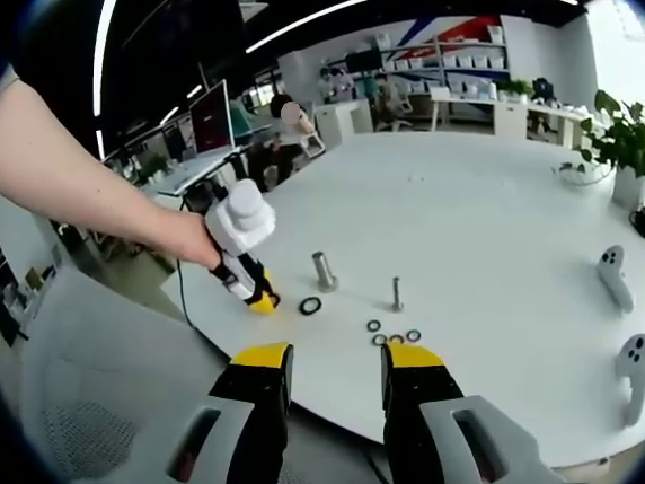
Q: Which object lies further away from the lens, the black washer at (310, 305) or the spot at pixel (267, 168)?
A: the spot at pixel (267, 168)
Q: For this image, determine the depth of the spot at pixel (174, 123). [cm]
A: 389.7 cm
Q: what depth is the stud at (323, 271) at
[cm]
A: 35.0 cm
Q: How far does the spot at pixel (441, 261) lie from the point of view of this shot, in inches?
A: 13.8 in
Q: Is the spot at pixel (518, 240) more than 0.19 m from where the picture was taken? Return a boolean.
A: true
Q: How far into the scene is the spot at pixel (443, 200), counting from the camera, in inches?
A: 19.3 in
